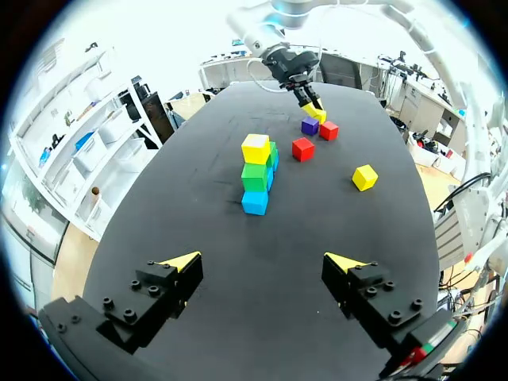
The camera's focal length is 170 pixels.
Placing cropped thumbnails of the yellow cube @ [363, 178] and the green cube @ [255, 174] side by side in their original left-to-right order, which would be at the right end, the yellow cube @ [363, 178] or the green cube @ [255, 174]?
the yellow cube
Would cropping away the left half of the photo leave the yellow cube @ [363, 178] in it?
yes
